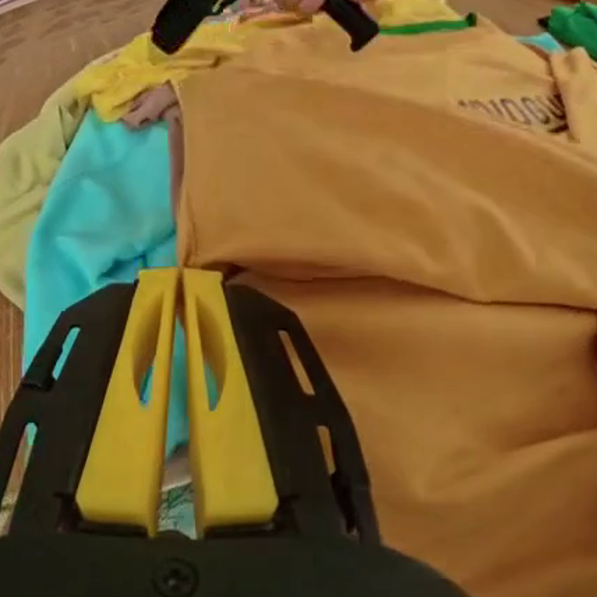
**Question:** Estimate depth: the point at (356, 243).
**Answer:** 206 mm

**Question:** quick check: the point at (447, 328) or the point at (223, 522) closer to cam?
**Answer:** the point at (223, 522)

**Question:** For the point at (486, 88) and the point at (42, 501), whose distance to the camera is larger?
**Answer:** the point at (486, 88)

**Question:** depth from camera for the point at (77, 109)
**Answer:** 355 mm

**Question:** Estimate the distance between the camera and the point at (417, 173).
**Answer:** 230 mm

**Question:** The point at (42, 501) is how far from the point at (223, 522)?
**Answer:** 32 mm

